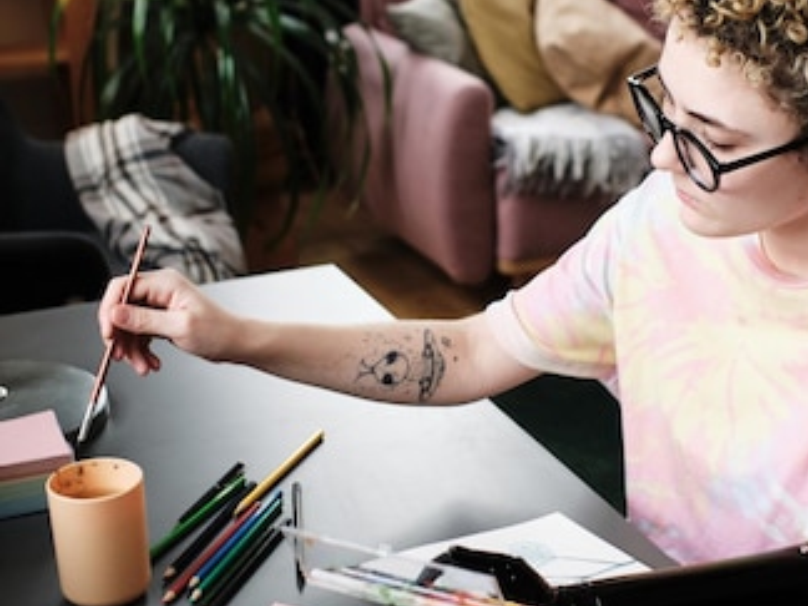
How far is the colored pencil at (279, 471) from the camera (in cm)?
125.0
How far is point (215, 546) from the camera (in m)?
1.13
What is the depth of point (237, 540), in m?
1.14
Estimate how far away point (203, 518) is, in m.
1.18
